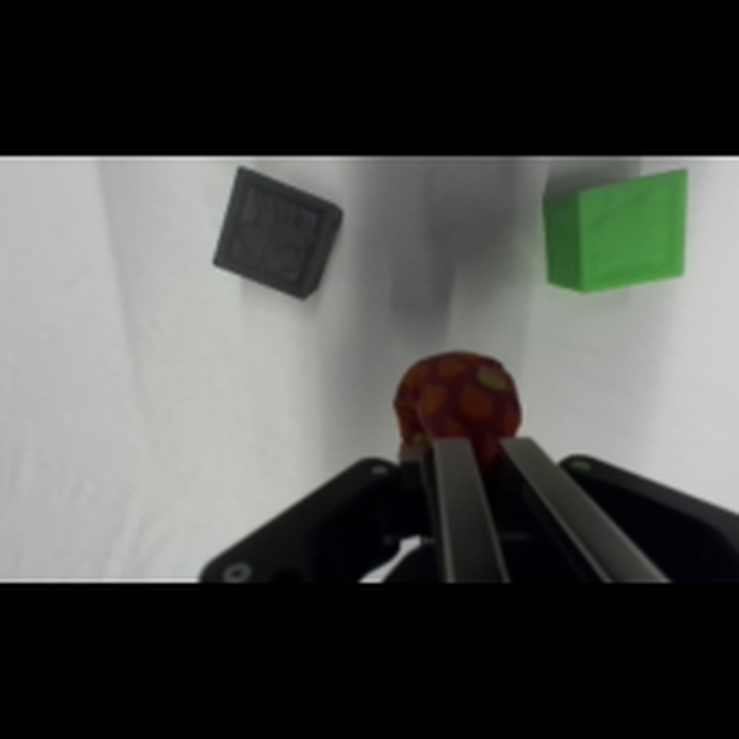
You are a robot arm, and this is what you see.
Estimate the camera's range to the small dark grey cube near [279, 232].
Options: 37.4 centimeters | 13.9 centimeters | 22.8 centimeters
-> 22.8 centimeters
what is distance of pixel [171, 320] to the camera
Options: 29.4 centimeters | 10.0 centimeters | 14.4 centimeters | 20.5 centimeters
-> 29.4 centimeters
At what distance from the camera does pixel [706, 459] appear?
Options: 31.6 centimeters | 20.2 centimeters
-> 31.6 centimeters
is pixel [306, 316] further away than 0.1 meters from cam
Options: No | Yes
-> Yes
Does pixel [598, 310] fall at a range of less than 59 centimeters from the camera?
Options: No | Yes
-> Yes
